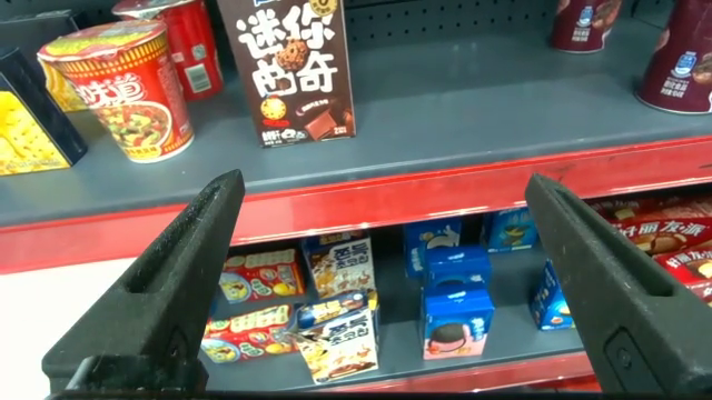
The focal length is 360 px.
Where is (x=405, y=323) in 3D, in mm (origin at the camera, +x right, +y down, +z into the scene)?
(77, 200, 638)

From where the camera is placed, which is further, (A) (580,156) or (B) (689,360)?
(A) (580,156)

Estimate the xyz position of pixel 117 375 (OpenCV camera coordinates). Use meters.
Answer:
(-0.042, 0.029, 0.064)

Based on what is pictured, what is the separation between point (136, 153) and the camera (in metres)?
0.338

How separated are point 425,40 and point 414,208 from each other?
0.321 metres

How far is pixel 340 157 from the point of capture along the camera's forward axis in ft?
1.058

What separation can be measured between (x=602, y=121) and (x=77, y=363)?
39.9 centimetres

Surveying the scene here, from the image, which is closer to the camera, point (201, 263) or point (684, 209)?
point (201, 263)

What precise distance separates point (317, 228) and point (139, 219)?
14.5 cm

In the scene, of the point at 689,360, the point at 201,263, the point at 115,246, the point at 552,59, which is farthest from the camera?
the point at 552,59

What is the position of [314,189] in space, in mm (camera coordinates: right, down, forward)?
(-37, -14, 300)

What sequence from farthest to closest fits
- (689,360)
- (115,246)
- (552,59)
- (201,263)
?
(552,59)
(115,246)
(201,263)
(689,360)

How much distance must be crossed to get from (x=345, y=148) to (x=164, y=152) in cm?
16.9

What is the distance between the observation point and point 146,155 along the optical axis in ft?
1.107

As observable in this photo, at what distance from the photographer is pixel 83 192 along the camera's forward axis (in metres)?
0.320

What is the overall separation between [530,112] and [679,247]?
21.45 inches

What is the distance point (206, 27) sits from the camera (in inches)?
16.01

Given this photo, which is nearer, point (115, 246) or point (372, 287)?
point (115, 246)

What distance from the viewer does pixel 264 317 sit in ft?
1.858

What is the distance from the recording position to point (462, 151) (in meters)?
0.317

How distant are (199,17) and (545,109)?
0.367m

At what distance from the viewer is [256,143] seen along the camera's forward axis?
352 mm

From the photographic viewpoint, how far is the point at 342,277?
625 mm
